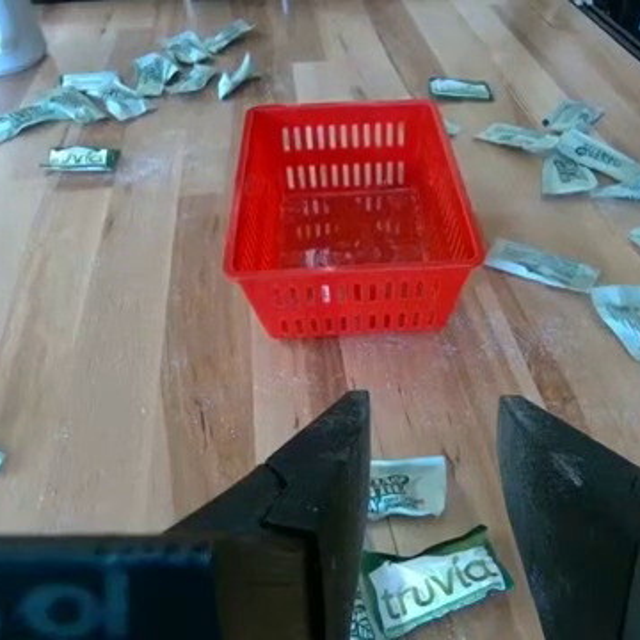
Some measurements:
How broad is the red basket?
Options: 4.5 inches | 2.1 inches
4.5 inches
Looking at this photo, what's the depth of the red basket?
Options: 7.2 inches | 1.9 inches | 14.0 inches | 3.7 inches
14.0 inches
